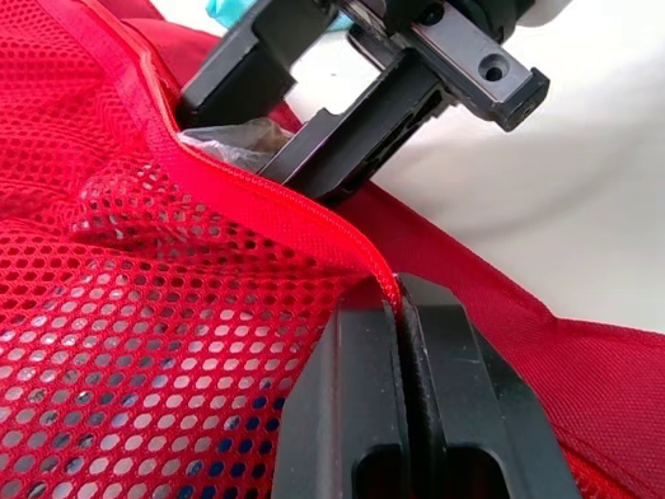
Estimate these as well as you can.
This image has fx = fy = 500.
Is the spot at pixel (534, 257) farther from the camera than the spot at pixel (218, 287), or is it the other way around?
The spot at pixel (534, 257) is further away.

Find the pouch and give the pixel.
(125, 318)

